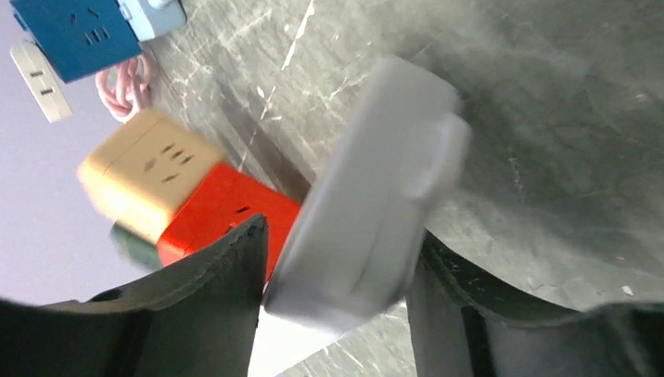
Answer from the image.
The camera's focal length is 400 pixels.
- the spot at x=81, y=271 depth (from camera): 57.7 cm
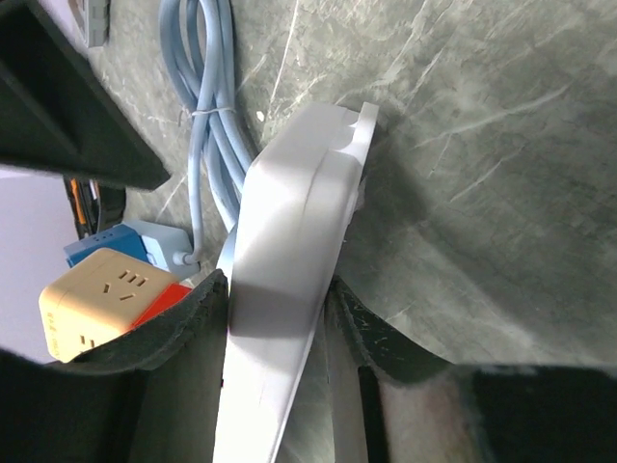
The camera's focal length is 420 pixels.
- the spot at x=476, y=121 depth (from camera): 13.7 cm
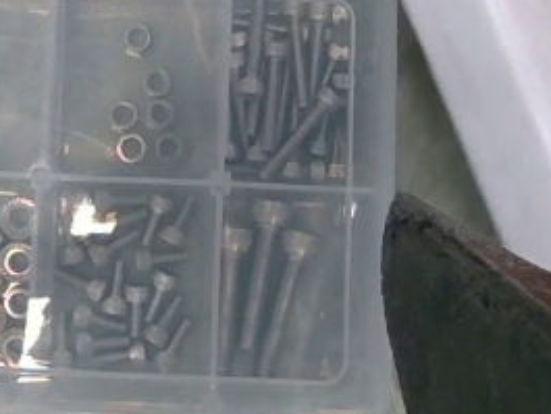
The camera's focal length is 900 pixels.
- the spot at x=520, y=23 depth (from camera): 23.3 cm
